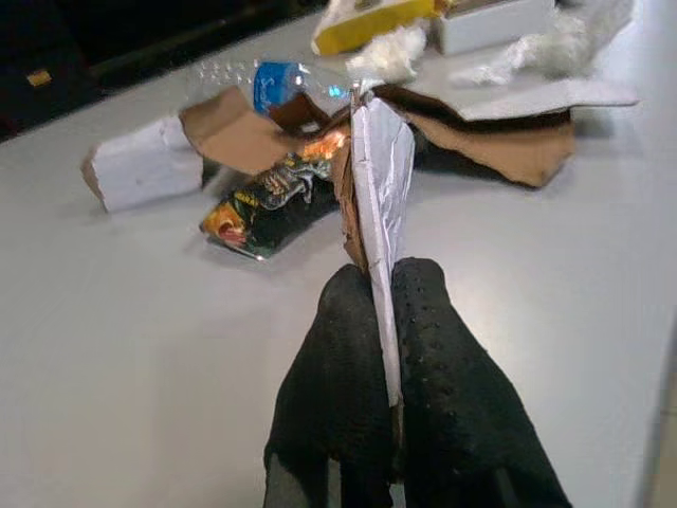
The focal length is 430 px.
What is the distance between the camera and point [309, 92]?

roughly 31.3 cm

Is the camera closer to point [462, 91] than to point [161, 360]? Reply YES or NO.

NO

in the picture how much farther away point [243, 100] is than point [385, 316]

roughly 23.1 cm

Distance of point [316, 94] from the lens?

roughly 31.0 cm

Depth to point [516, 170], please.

roughly 21.4 cm

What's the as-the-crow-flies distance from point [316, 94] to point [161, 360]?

roughly 21.8 cm

